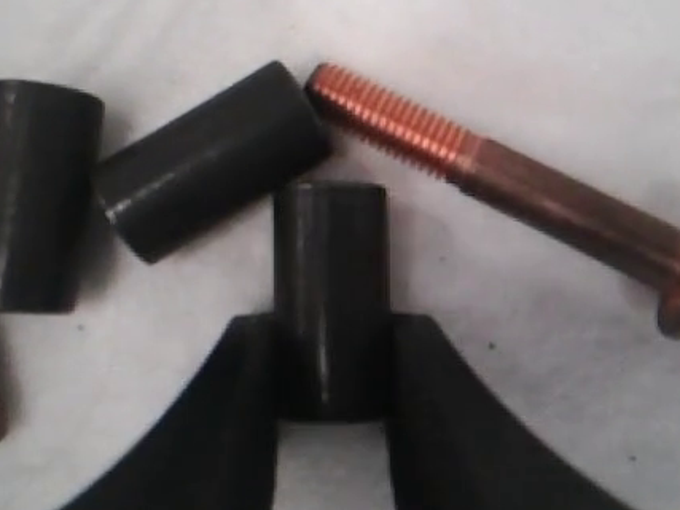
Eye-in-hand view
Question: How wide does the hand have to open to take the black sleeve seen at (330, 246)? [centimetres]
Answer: 1.6 cm

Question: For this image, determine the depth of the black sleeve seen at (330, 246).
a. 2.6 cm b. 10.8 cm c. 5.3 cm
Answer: b. 10.8 cm

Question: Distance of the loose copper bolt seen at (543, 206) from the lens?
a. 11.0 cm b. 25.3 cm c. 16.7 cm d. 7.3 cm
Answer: a. 11.0 cm

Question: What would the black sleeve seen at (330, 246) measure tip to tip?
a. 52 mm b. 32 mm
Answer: b. 32 mm

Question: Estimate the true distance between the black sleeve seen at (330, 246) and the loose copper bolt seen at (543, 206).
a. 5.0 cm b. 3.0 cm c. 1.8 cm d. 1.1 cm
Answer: b. 3.0 cm

